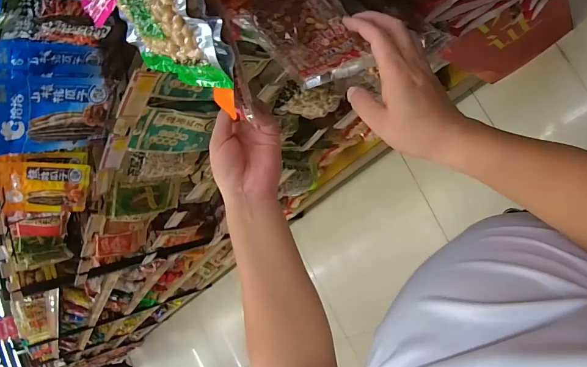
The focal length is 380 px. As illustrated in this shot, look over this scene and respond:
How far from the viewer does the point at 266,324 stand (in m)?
0.39

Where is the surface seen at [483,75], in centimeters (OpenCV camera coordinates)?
(67.0, -40.0, 119.0)

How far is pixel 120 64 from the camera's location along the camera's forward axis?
0.54 m

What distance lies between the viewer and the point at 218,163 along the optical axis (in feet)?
1.37

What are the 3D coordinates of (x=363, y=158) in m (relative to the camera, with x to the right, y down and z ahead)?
(0.306, -0.113, 1.642)

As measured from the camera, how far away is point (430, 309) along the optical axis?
1.034 feet

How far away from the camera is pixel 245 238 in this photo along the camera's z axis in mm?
415

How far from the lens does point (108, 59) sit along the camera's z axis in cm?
54.9

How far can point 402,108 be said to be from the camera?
1.065ft

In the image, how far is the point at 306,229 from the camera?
2.06 m

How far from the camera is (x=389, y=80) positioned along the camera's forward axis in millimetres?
329

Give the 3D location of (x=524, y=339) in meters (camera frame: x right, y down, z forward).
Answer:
(0.166, 0.115, 0.220)

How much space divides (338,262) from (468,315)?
1.73 metres
